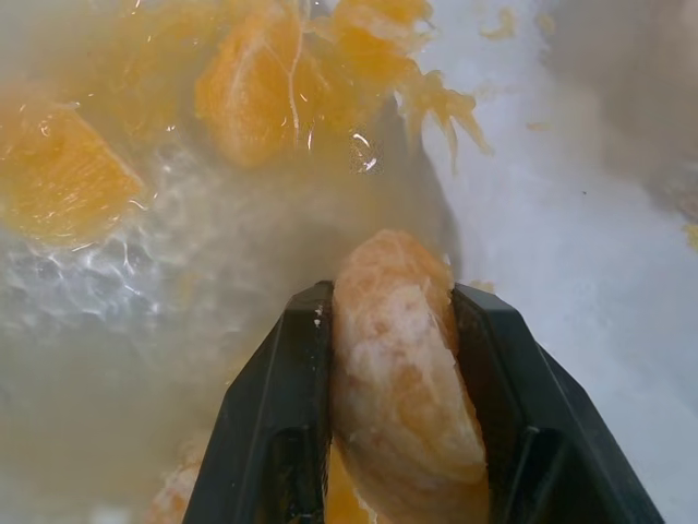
the orange segment at (404, 370) depth estimate (cm): 7
3D dist the orange segment at (404, 370) to point (247, 192) (cm): 6
straight-line distance point (248, 35) to point (179, 185) (cm): 4
